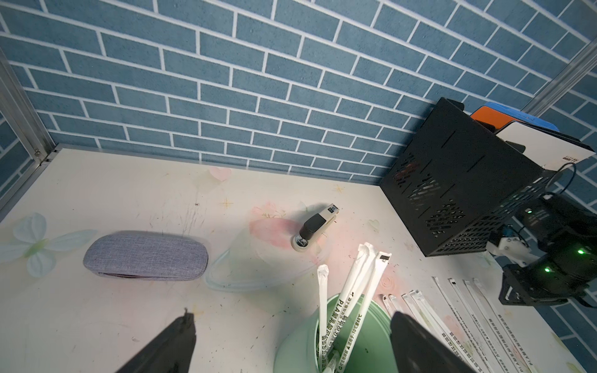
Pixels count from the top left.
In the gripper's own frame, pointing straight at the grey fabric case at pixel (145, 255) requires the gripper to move down.
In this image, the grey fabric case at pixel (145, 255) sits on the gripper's left.
